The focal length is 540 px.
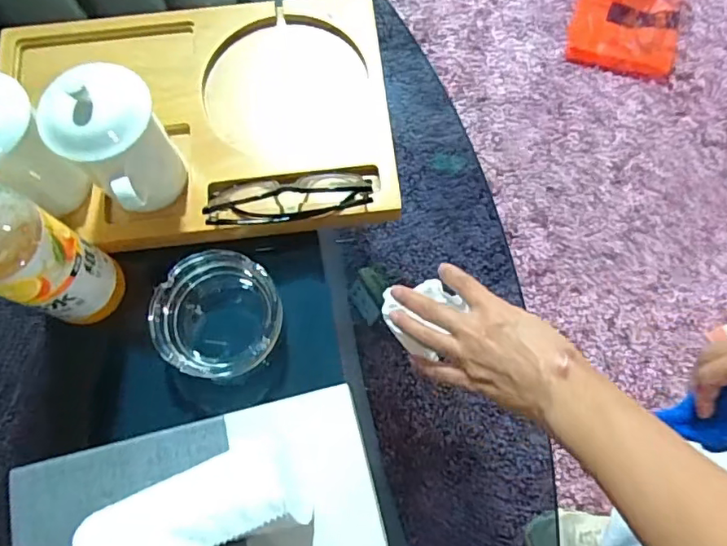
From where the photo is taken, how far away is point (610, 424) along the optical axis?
1.006 ft

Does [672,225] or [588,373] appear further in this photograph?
[672,225]

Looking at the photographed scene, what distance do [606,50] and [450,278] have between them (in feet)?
2.986

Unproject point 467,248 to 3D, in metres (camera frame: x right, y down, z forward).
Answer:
(0.188, -0.045, 0.974)

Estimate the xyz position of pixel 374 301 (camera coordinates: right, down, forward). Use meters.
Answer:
(0.018, 0.049, 0.922)

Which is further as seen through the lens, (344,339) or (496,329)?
(344,339)

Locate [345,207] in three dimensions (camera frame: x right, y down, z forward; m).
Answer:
(-0.015, -0.056, 0.464)

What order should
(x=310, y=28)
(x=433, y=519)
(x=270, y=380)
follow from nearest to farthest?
1. (x=270, y=380)
2. (x=310, y=28)
3. (x=433, y=519)

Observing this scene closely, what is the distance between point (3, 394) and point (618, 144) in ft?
4.056

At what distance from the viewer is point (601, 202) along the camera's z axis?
100.6 cm

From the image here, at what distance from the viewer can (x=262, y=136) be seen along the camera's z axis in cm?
53.1

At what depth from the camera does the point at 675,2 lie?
115.1 cm

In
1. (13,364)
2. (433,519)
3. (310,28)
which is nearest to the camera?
(310,28)

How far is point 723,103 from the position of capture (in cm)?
108.6

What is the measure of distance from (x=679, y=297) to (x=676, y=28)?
598mm

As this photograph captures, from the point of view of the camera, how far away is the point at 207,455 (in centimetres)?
38.2

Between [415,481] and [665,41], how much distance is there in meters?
1.014

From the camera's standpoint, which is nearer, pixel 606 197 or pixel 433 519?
pixel 433 519

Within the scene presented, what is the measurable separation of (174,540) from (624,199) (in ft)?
3.132

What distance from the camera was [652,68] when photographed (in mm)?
1111

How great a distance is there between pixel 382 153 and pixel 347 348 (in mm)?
548

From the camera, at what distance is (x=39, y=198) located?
0.475m

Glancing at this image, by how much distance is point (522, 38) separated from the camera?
3.753 ft
